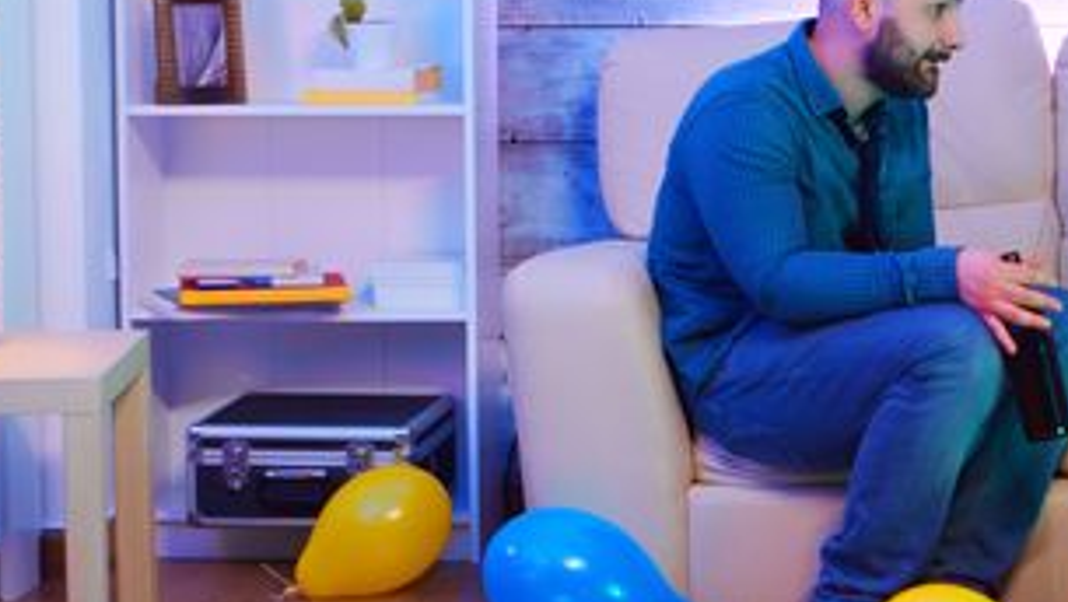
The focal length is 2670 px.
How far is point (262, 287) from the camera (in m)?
4.305
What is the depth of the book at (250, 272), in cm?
434.4
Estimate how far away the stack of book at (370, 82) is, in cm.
434.4
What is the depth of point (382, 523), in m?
4.047
